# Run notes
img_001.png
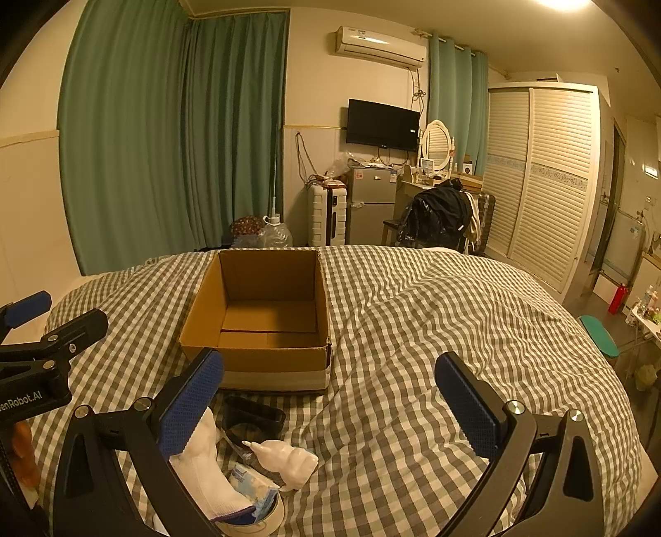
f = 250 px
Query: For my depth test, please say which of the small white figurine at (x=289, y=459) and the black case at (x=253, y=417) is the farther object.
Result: black case
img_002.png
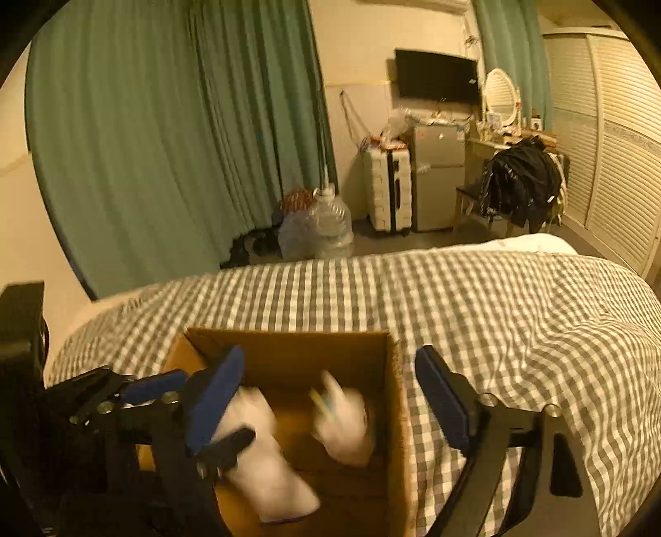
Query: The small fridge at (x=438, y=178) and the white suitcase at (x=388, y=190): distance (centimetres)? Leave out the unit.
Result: 38.4
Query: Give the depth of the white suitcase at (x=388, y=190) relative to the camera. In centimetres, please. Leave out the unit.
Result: 160.5
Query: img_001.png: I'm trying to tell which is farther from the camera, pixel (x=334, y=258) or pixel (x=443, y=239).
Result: pixel (x=443, y=239)
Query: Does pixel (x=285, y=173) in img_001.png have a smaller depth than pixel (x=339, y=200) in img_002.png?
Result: no
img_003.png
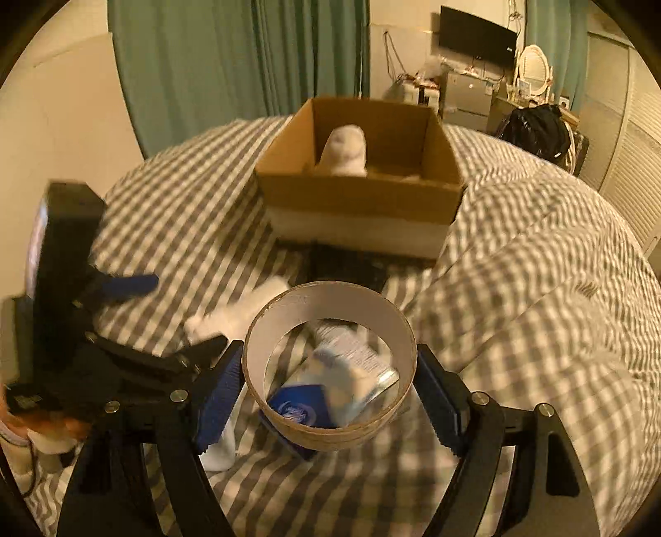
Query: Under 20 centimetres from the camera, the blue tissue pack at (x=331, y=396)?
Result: yes
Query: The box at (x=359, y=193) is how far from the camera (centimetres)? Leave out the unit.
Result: 20.1
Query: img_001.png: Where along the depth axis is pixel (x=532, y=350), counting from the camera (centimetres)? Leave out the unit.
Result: 35.9
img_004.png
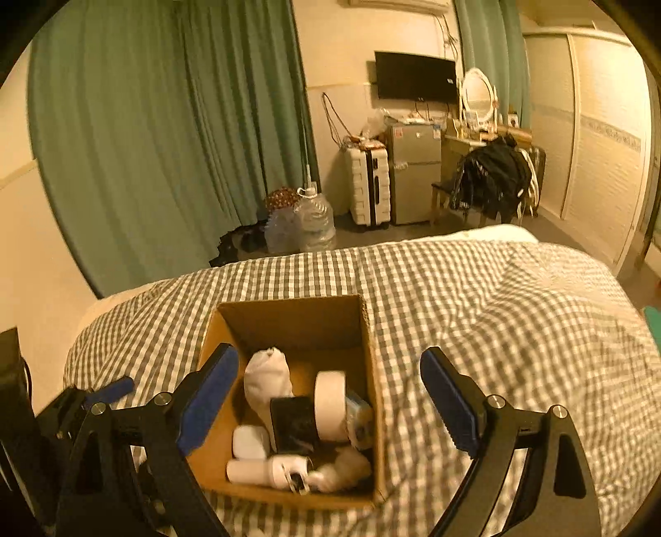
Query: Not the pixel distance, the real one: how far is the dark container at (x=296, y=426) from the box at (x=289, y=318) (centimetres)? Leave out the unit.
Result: 13.1
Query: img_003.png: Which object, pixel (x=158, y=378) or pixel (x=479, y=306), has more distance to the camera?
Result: pixel (x=479, y=306)
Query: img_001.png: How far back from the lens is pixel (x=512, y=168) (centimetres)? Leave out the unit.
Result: 199.5
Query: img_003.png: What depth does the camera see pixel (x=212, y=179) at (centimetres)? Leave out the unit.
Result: 28.8
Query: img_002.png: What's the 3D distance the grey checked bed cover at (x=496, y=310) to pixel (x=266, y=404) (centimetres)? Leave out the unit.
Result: 28.4
